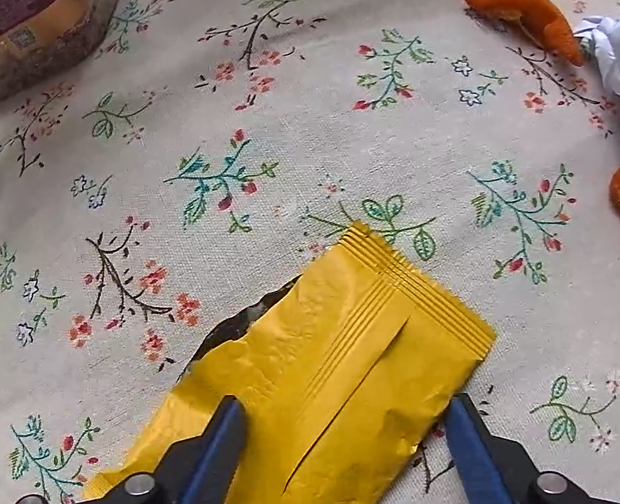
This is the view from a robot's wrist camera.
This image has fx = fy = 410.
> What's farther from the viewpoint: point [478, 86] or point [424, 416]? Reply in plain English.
In this photo, of point [478, 86] and point [424, 416], the more distant one is point [478, 86].
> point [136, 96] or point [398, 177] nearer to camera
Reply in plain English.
Of point [398, 177] and point [136, 96], the one nearer the lens is point [398, 177].
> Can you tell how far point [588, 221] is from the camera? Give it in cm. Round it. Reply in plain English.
Point [588, 221] sits 13 cm from the camera.
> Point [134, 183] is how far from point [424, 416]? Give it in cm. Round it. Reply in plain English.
A straight line from point [424, 416] to point [134, 183] would be 13 cm long.
